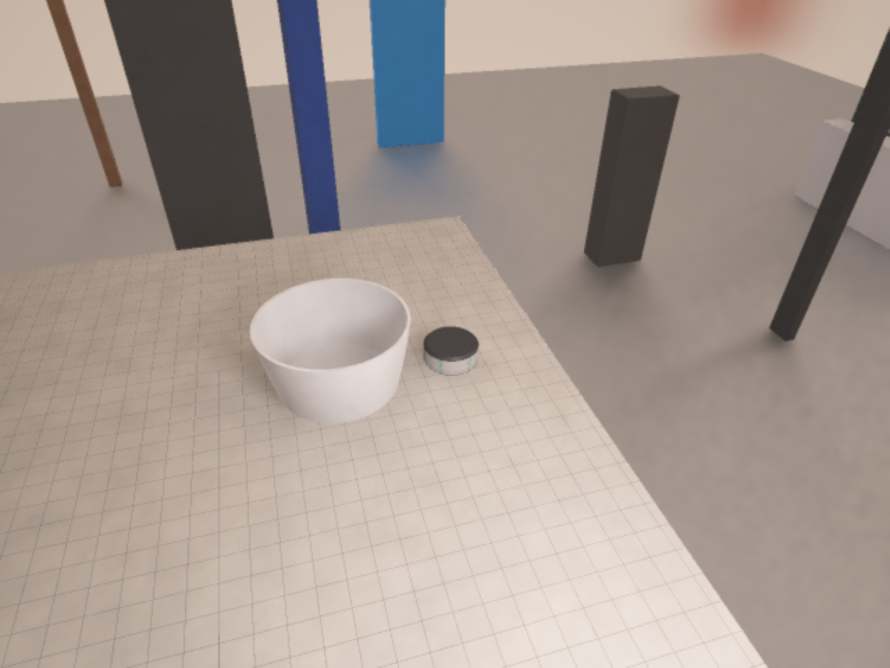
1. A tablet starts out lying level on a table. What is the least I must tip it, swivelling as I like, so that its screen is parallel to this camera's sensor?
roughly 53°
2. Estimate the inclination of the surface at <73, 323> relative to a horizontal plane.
roughly 0°
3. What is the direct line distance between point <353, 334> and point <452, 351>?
roughly 6.6 in
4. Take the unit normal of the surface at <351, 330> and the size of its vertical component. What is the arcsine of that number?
roughly 12°
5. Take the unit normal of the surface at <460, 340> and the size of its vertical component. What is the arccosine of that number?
roughly 0°
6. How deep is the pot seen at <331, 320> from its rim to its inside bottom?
roughly 4.2 in
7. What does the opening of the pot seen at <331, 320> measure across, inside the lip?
roughly 8.2 in
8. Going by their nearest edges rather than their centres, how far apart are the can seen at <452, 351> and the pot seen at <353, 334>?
roughly 1.4 in
